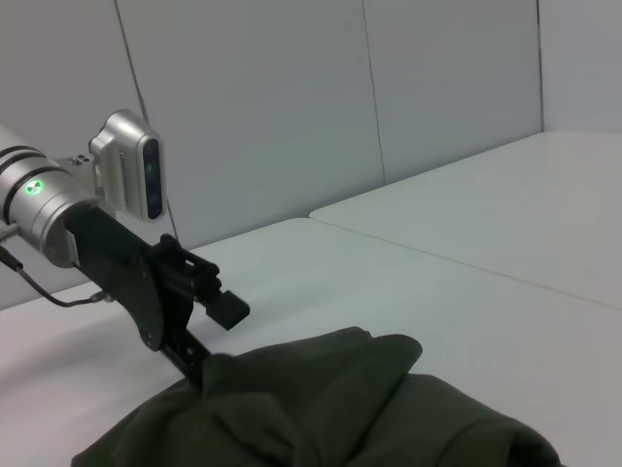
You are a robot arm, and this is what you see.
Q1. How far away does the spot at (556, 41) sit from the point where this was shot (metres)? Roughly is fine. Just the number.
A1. 1.16

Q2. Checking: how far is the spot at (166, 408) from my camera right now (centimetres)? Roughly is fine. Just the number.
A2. 37

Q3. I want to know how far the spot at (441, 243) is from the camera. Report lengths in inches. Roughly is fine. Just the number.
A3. 29

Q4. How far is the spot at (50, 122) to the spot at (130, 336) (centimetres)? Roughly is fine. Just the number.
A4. 32

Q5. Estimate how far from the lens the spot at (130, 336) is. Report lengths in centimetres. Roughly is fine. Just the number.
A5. 63

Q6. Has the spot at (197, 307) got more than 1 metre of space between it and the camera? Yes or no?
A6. no

